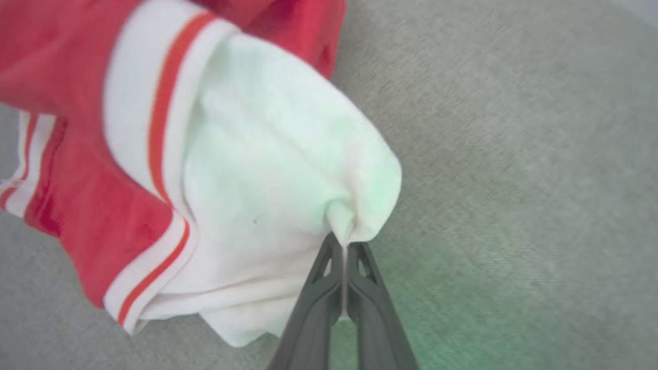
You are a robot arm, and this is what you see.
- How far is the surface at (364, 62) beyond the surface at (580, 358) as seen from the camera, in millimetres? Answer in a sentence.
- How much farther the surface at (364, 62) is than the surface at (580, 358) from the camera: 48 millimeters.
- I need to know if the surface at (430, 113) is closer than 70 millimeters to the camera. Answer yes or no.
- no
- Could you estimate how far the surface at (473, 276) is from the camera, in millimetres? Answer in a sentence.
- The surface at (473, 276) lies at roughly 110 millimeters from the camera.
- How far are the surface at (620, 198) and the surface at (580, 358) from each other, in millimetres? Answer in a sentence.
- The vector from the surface at (620, 198) to the surface at (580, 358) has a length of 73 millimeters.
- So how far away from us is the surface at (485, 220) in this picture, in millimetres? Answer in a sentence.
- The distance from the camera to the surface at (485, 220) is 116 millimeters.
- How far back from the lens is the surface at (620, 198), in millimetres? Answer in a sentence.
- The distance between the camera and the surface at (620, 198) comes out to 117 millimeters.
